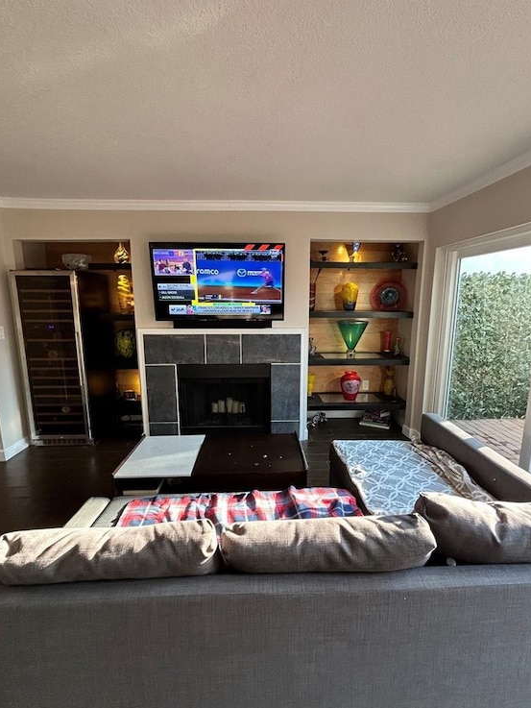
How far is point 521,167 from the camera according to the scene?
224 cm

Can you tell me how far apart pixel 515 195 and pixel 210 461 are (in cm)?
280

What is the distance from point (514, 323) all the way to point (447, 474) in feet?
4.26

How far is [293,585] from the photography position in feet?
3.32

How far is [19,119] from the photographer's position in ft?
5.96

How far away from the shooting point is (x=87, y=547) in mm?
1028

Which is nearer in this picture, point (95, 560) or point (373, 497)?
point (95, 560)

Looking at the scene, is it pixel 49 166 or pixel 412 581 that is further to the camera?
pixel 49 166

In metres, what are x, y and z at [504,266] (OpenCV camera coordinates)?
(1.85, -0.67, 2.61)

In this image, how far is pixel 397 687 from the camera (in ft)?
3.51

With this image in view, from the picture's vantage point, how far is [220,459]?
8.08ft

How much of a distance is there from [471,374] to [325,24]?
9.27 feet

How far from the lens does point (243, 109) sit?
169 centimetres

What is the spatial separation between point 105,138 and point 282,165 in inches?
44.8

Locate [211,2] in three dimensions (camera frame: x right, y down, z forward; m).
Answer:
(-0.17, -1.10, 1.08)

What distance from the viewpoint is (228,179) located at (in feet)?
9.02

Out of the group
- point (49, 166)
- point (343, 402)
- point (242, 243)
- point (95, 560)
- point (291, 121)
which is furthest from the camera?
point (343, 402)

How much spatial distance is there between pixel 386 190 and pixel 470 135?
1108 mm

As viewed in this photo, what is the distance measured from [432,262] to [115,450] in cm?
376

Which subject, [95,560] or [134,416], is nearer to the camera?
[95,560]

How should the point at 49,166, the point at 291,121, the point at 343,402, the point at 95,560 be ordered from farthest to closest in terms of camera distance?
the point at 343,402 → the point at 49,166 → the point at 291,121 → the point at 95,560

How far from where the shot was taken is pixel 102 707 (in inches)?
40.8

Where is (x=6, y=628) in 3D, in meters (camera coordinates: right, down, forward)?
(-0.72, 0.76, 0.96)
